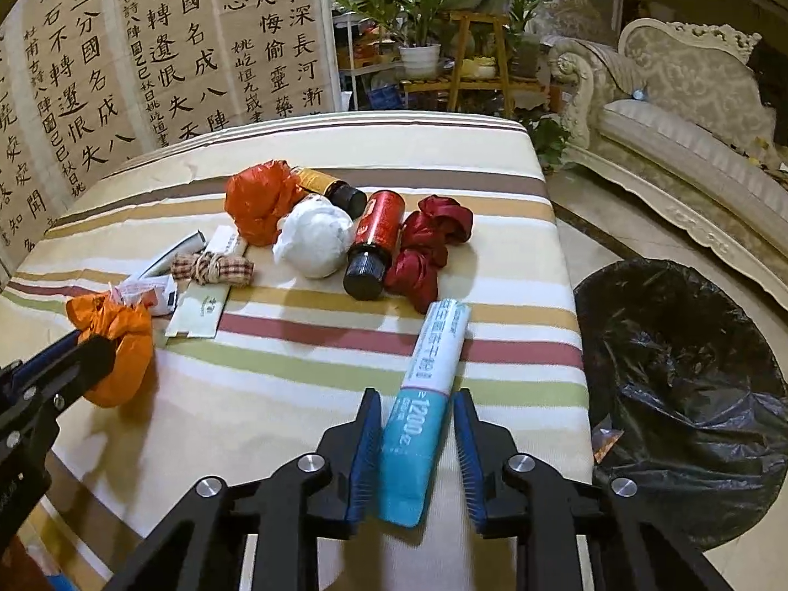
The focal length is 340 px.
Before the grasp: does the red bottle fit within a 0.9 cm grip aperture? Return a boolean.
false
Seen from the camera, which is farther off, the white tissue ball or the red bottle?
the red bottle
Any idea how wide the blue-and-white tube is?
1.8 cm
